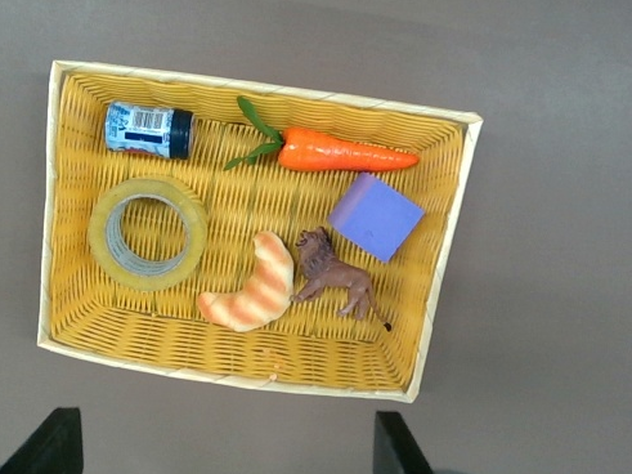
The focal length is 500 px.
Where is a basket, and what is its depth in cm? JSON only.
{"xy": [312, 352], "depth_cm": 54.2}
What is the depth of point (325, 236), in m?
0.515
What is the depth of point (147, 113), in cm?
46.4
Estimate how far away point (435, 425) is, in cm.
58.5
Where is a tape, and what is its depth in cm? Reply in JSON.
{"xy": [143, 274], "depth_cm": 49.5}
